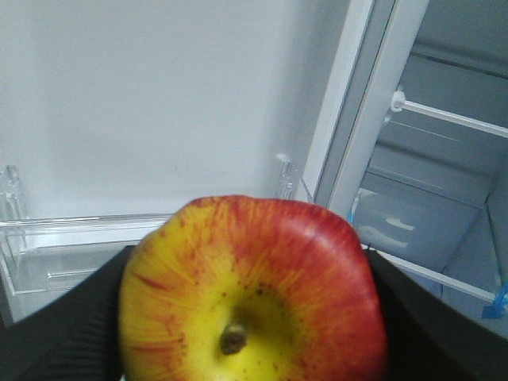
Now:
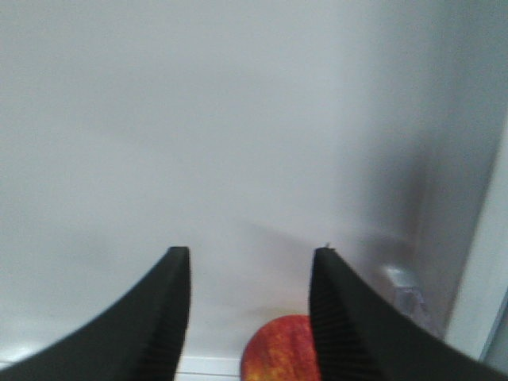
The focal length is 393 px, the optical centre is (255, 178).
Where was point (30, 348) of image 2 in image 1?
[60, 221]
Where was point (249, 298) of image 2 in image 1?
[201, 176]
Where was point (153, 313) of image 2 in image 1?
on the gripper
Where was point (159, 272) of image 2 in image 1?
on the gripper
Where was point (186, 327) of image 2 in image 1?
on the gripper
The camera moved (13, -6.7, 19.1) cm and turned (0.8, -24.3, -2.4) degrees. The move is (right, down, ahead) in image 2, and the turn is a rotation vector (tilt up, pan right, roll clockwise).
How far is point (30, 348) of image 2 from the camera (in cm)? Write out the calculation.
Same point in image 1: (60, 221)
Lens distortion: small
Corrected for the turn = (60, 221) rotated by (-0.8, 24.3, 2.4) degrees = (239, 218)
Disparity in x = 239 - 30 = 209 px
Pixels from centre = 239 - 255 = -16 px
Depth = (focal length * move right - pixels from centre * move ahead) / disparity = (393 * 13 - (-16) * 19.1) / 209 = (5109 - (-305.6)) / 209 = 5414.6 / 209 = 25.9 cm
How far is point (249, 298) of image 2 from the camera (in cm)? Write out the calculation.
Same point in image 1: (201, 176)
Lens distortion: small
Corrected for the turn = (201, 176) rotated by (-0.8, 24.3, 2.4) degrees = (371, 183)
Disparity in x = 371 - 249 = 122 px
Pixels from centre = 371 - 255 = 116 px
Depth = (focal length * move right - pixels from centre * move ahead) / disparity = (393 * 13 - 116 * 19.1) / 122 = (5109 - 2215.6) / 122 = 2893.4 / 122 = 23.7 cm
